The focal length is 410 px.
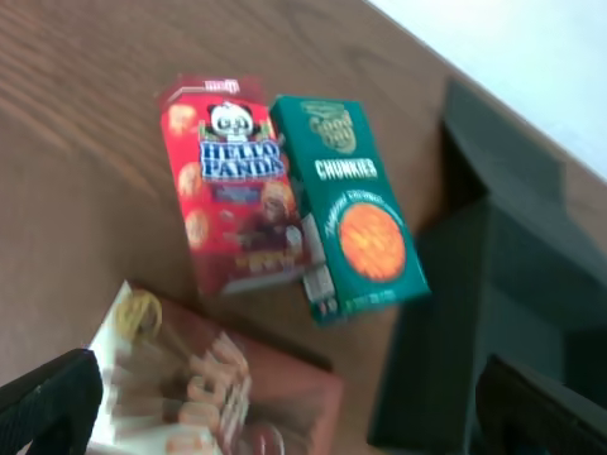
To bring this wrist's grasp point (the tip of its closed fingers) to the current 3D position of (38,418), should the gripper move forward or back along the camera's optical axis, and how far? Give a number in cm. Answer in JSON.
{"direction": "back", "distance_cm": 2.3}

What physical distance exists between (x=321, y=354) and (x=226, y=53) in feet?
0.831

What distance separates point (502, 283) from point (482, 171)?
0.112m

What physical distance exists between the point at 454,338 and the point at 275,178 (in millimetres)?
152

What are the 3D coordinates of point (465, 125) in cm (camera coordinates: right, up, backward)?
(18.6, 11.7, -47.8)

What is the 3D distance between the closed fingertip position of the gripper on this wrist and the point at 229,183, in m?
0.171

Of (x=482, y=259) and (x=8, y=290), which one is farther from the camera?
(x=482, y=259)

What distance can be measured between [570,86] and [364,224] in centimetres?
40.8

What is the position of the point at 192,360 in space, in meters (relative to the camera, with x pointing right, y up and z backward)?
(-0.058, -0.070, -0.213)

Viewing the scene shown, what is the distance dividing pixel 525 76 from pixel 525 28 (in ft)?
0.213

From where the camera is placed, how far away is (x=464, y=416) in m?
0.223

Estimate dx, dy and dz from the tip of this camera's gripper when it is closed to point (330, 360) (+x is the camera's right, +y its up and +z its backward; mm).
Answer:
(24, -58, -190)

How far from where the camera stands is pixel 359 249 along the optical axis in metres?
0.282

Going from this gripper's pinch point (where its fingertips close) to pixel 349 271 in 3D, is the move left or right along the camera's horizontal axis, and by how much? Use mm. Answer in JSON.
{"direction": "right", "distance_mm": 35}

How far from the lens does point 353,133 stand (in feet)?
1.066

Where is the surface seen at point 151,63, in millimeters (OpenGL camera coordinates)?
(-114, 123, -302)

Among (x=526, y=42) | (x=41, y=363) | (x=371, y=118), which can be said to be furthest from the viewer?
(x=526, y=42)

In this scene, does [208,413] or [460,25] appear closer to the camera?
[208,413]

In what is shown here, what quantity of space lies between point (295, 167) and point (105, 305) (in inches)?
5.88

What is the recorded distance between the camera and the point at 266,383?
22.8 centimetres

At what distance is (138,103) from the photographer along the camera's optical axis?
0.934ft

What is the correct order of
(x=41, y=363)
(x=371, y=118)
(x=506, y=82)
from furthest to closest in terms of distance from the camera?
(x=506, y=82)
(x=371, y=118)
(x=41, y=363)

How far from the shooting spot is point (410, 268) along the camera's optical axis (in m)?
0.300

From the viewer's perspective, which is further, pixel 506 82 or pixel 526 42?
pixel 506 82

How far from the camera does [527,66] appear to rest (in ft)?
1.694

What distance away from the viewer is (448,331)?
0.878 ft

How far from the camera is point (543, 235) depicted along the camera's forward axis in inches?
12.98
